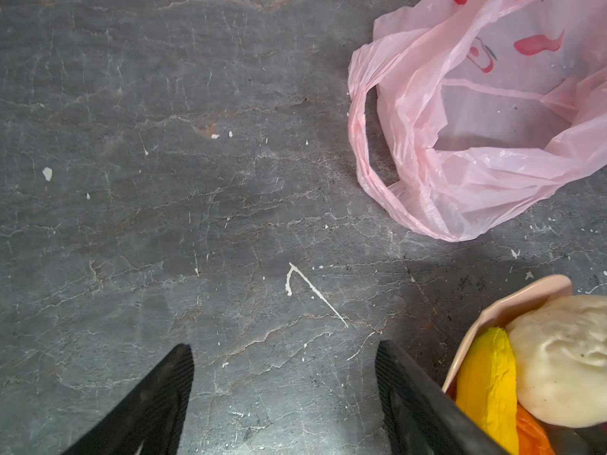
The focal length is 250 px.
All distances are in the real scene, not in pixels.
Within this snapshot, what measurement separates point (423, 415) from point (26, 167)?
0.28 m

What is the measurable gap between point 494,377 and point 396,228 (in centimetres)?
12.4

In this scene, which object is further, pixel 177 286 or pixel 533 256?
pixel 533 256

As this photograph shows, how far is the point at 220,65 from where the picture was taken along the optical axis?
23.8 cm

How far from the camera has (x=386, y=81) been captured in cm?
22.3

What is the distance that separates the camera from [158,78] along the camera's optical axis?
21.9cm

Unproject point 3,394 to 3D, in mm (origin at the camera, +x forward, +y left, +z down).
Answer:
(151, 191, 99)

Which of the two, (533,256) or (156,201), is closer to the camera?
(156,201)

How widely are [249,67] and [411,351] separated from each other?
29.1 cm

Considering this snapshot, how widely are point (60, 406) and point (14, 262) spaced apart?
9.7 centimetres

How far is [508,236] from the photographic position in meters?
0.29

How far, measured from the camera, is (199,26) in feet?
0.79

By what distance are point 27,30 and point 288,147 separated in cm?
24.4

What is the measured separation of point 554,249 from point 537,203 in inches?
1.95

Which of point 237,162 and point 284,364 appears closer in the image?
point 284,364

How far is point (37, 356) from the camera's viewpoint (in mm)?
159

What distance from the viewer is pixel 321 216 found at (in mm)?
235

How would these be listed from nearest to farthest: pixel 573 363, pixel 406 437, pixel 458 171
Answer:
pixel 406 437 < pixel 573 363 < pixel 458 171

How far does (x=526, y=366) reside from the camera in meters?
0.18

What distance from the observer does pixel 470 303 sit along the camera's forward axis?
25.9cm

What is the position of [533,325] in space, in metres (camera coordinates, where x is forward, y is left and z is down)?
(0.188, -0.157, 0.063)

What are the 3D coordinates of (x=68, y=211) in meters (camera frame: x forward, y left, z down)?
(0.180, 0.179, -0.012)

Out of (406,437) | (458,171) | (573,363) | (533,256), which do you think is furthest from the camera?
(533,256)
